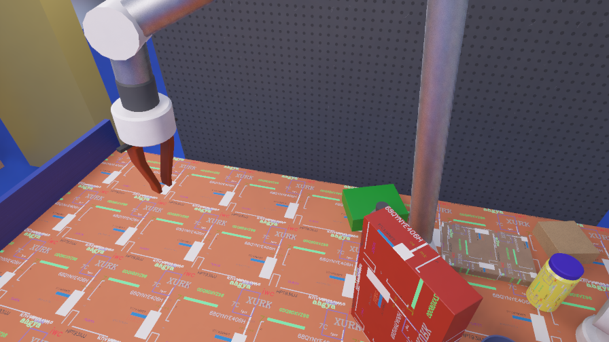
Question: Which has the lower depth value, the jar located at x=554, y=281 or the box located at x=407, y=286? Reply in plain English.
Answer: The box is closest.

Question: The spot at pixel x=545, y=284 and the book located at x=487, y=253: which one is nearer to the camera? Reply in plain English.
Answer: The spot at pixel x=545, y=284, I think.

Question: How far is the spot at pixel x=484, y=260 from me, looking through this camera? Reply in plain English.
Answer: I'd estimate 83 cm.

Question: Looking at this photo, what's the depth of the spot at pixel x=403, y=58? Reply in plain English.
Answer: The camera is 115 cm from the spot at pixel x=403, y=58.

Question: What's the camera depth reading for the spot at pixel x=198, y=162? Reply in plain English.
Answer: Roughly 117 cm from the viewpoint.

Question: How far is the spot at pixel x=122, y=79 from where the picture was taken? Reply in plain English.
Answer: It's 48 cm away.

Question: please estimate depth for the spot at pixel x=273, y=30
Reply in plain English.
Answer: Approximately 120 cm.

